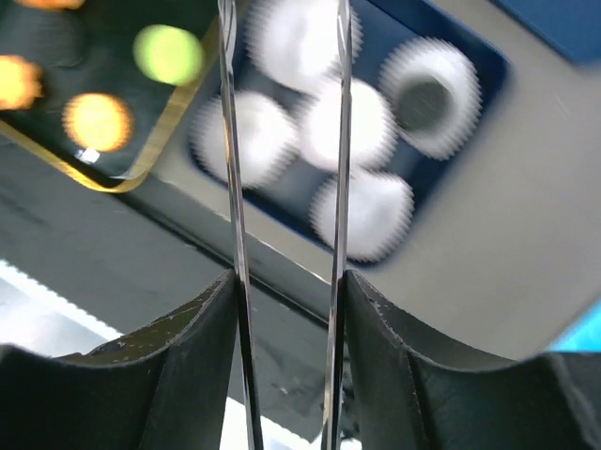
1. In photo terms, if a rope tied to the orange cookie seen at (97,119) is pulled leftwards, does the orange cookie move toward the centre or away from the centre?
Away from the centre
2. Say someone nudges the orange cookie straight away from the middle of the picture. Would it slide left or right?
Left
3. Moving the black tray seen at (111,22) the greatest distance sideways to touch a side border, which border, left or right, would it touch?
Right
